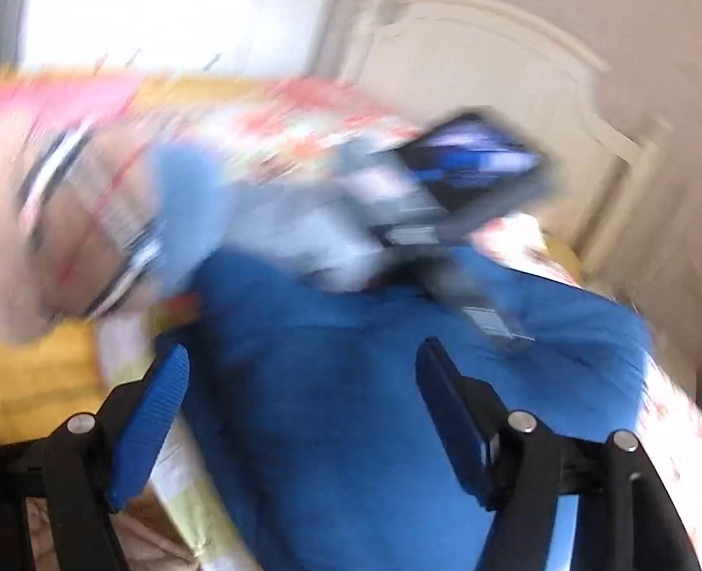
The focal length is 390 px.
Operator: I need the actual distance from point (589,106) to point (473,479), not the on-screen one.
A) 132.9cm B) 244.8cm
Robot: A) 132.9cm
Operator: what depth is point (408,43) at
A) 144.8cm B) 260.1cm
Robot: A) 144.8cm
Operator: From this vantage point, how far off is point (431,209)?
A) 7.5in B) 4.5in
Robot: A) 7.5in
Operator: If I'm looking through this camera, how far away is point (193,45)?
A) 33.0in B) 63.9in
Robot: B) 63.9in
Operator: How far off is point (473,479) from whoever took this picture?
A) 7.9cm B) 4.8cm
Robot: A) 7.9cm
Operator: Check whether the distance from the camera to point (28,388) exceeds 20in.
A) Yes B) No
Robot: B) No
